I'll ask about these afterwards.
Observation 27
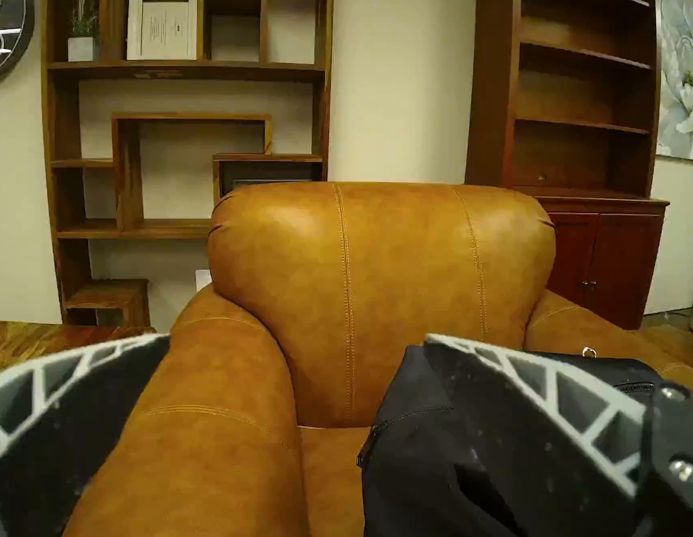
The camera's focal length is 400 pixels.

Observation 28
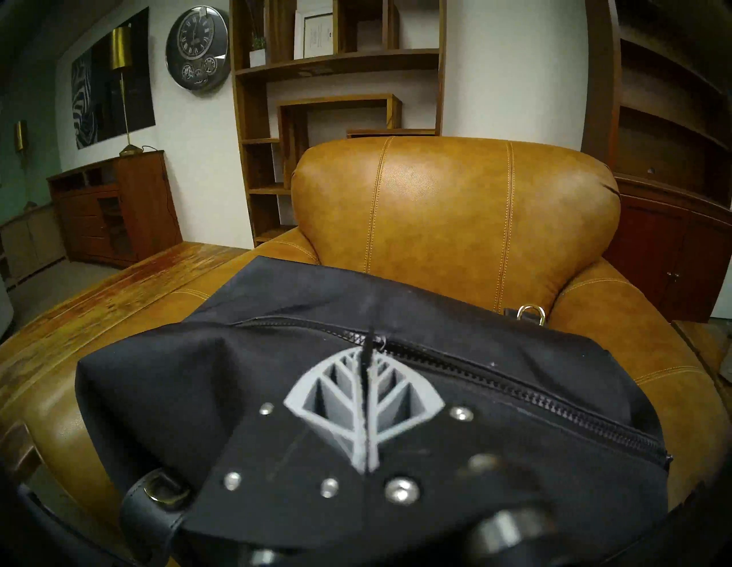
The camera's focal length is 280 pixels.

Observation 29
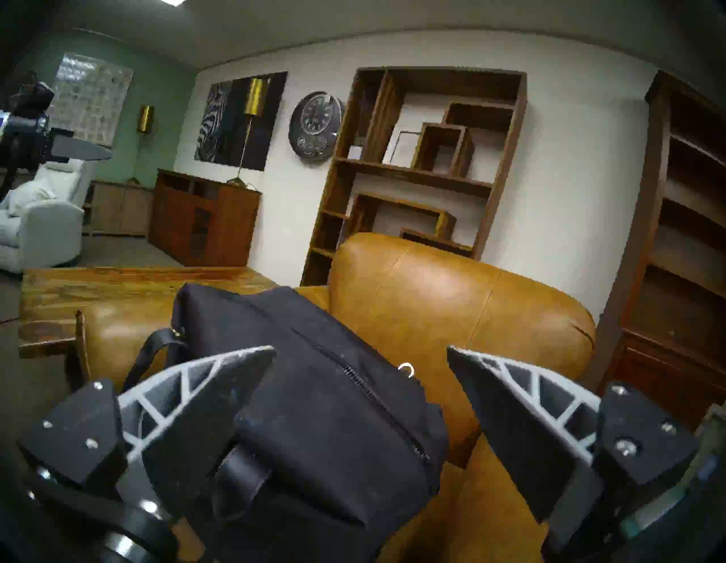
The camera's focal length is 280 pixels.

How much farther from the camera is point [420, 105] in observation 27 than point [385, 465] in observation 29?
1.60 metres
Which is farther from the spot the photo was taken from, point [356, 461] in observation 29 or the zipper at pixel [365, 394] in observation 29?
The zipper at pixel [365, 394] in observation 29
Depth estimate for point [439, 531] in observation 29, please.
About 0.38 metres
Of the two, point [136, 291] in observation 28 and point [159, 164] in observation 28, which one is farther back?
Point [159, 164] in observation 28
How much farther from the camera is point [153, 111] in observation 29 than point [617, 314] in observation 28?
2.55 metres
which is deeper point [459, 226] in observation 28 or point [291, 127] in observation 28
Point [291, 127] in observation 28
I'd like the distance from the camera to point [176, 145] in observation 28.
About 1.97 metres
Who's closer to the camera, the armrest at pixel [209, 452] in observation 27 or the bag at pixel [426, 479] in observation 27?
The bag
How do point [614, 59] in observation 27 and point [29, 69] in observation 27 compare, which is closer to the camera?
Point [29, 69] in observation 27
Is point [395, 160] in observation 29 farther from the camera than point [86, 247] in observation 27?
Yep
